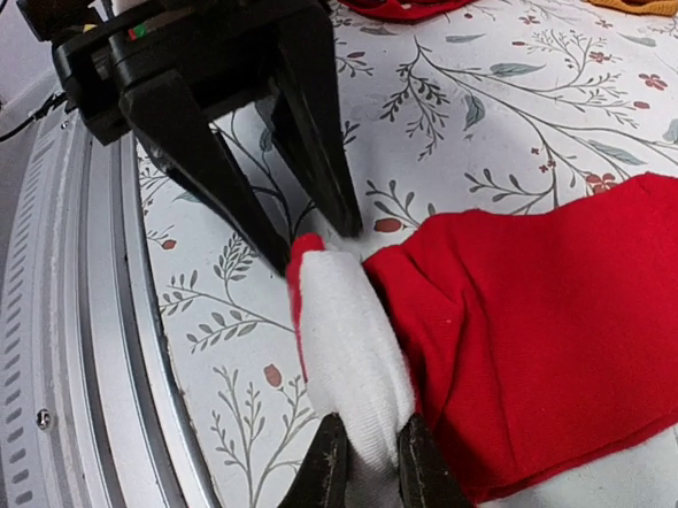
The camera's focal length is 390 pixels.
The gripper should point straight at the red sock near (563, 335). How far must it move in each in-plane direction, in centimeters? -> 5.8 centimeters to the right; 1.3 centimeters up
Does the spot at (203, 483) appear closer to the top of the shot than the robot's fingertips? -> no
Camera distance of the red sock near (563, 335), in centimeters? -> 10.6 centimeters
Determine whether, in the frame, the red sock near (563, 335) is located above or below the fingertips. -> above
